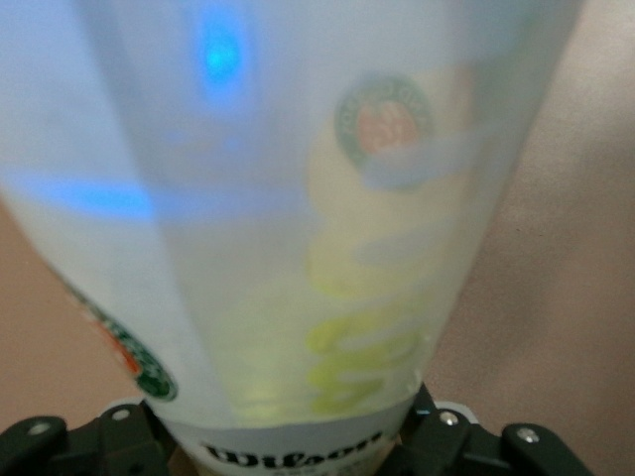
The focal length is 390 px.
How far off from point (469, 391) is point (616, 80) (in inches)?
16.44

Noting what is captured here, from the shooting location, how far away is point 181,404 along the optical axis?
0.08 meters

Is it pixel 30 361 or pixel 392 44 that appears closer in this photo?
pixel 392 44

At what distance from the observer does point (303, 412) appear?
2.95 inches

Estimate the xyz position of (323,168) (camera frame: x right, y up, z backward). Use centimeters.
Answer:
(0.1, 1.2, -6.5)

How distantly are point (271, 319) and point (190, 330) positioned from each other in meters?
0.01

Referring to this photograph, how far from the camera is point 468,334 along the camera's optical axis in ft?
0.62

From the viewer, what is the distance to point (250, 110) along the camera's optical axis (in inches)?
2.37

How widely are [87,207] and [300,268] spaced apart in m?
0.04

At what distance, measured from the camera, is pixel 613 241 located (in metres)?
0.24

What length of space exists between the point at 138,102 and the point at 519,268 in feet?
0.72

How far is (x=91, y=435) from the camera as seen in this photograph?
4.20 inches

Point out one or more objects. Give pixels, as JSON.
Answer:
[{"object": "clear plastic ball can", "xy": [287, 227]}]

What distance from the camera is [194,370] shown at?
0.07 m

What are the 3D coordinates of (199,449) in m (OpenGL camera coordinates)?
(-0.027, -0.046, -0.085)

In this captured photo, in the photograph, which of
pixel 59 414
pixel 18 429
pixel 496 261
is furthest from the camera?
pixel 496 261

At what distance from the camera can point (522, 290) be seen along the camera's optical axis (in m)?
0.21

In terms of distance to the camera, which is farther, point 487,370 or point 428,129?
point 487,370
